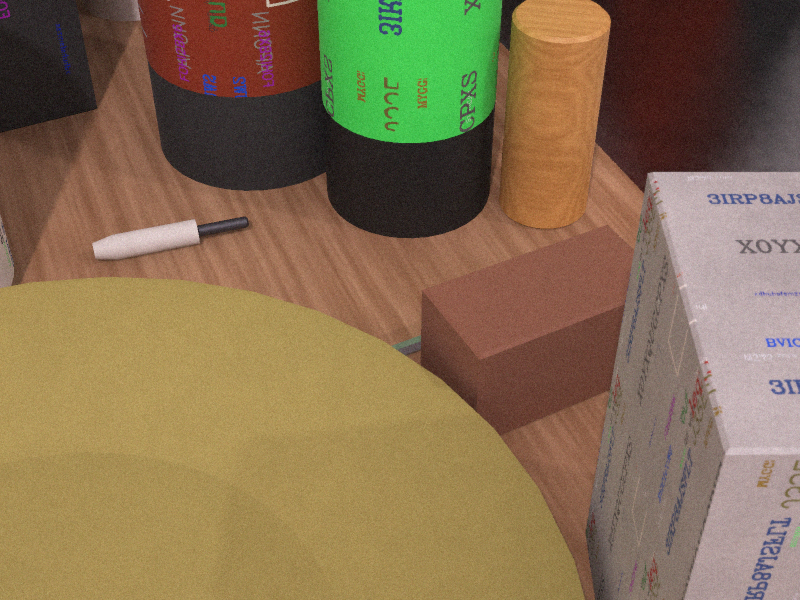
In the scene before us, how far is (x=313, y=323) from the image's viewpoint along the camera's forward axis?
1.141 ft

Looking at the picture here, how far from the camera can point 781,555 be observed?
0.653 ft

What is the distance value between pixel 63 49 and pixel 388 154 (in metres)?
0.15

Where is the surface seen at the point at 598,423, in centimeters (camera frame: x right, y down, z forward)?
(5.9, 3.6, 34.7)

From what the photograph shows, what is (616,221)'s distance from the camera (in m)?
0.42

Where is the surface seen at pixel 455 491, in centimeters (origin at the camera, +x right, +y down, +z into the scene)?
(1.4, 5.0, 30.7)

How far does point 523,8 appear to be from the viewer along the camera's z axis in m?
0.38

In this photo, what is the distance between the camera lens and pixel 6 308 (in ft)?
1.16

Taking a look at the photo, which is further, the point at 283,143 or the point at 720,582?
the point at 283,143

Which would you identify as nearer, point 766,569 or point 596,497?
point 766,569

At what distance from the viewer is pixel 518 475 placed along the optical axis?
0.30m

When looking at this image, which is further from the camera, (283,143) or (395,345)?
(283,143)

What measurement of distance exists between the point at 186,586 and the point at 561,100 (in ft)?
0.63

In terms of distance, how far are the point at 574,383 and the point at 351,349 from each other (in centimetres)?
6.6

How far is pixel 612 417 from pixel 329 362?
0.313 ft

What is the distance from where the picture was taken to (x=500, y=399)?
331 millimetres

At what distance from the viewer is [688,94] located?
5.332ft
